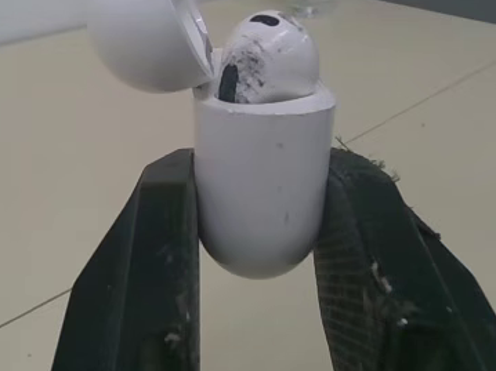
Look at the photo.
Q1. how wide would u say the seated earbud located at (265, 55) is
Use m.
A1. 0.014 m

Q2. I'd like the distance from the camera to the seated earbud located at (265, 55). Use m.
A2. 0.075 m

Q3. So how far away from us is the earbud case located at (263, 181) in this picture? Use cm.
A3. 7.5 cm

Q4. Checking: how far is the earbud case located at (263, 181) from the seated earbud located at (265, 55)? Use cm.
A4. 1.7 cm

